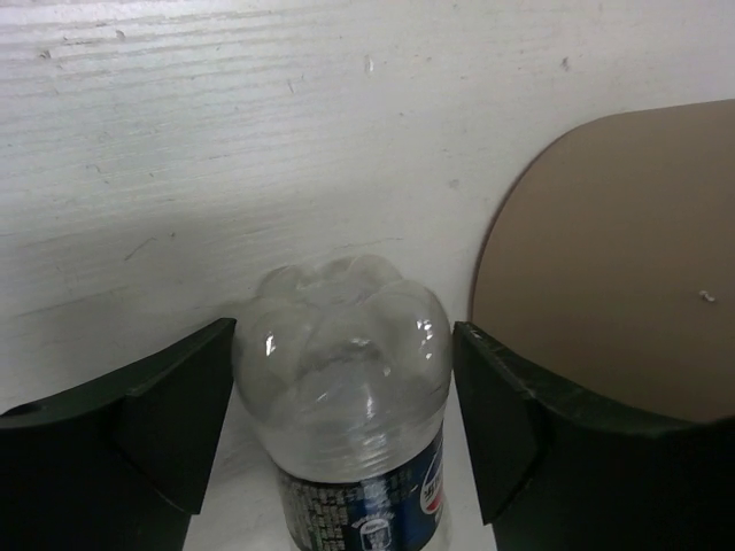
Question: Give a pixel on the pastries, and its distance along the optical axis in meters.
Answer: no pastries in this image

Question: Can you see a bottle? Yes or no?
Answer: yes

